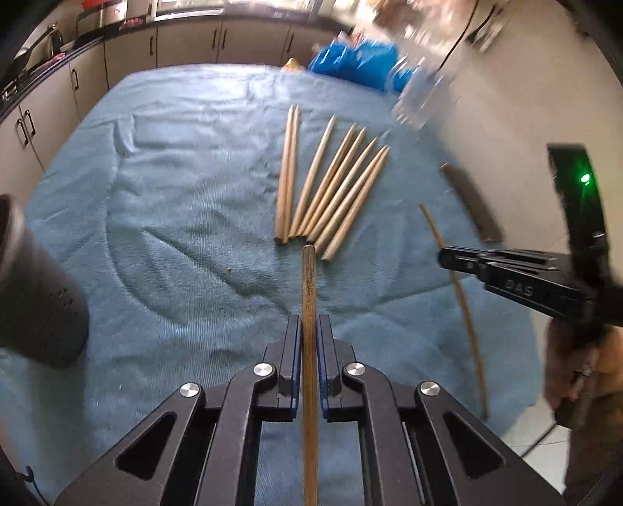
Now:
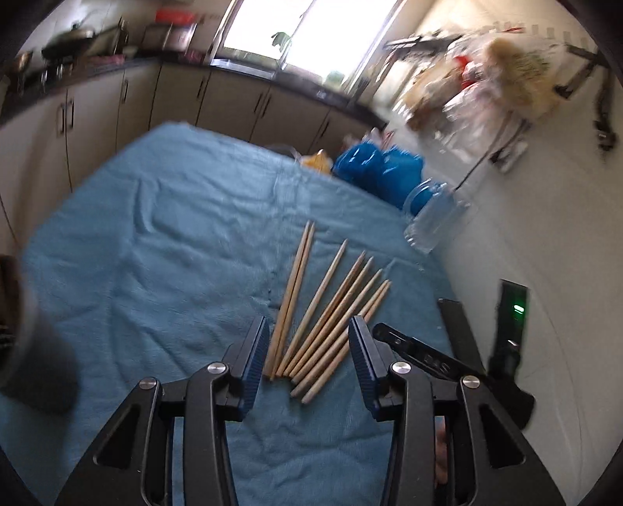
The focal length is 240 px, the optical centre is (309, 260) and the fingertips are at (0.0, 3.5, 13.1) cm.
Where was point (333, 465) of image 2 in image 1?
[374, 333]
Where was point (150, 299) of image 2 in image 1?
[146, 203]
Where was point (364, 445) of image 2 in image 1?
[402, 307]
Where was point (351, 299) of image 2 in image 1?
[351, 163]
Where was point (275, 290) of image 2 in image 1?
[271, 162]
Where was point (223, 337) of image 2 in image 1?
[227, 213]
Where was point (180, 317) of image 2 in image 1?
[179, 207]
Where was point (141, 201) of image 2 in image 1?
[121, 133]
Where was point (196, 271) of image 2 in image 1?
[187, 166]
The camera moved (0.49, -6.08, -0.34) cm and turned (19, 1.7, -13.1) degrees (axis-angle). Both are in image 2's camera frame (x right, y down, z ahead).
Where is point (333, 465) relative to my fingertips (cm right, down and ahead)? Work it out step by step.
In image 1: (374, 333)
Lens distortion: too large to triangulate
Depth ≈ 15.4 cm
Right of the camera ≈ 2.2 cm
Down from the camera ≈ 18.2 cm
Offset = (right, down, depth) - fingertips = (2.2, 18.2, 15.4) - (0.0, 3.5, 13.1) = (2.2, 14.7, 2.3) cm
If I closed now, would that point be between the fingertips? no
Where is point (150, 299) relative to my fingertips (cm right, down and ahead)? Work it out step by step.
In image 1: (146, 203)
Lens distortion: too large to triangulate
Depth ≈ 18.4 cm
Right of the camera ≈ -14.7 cm
Down from the camera ≈ 3.6 cm
Offset = (right, down, depth) - fingertips = (-14.7, 3.6, 18.4) - (0.0, 3.5, 13.1) = (-14.7, 0.1, 5.3) cm
If I closed now, would that point be between the fingertips? no
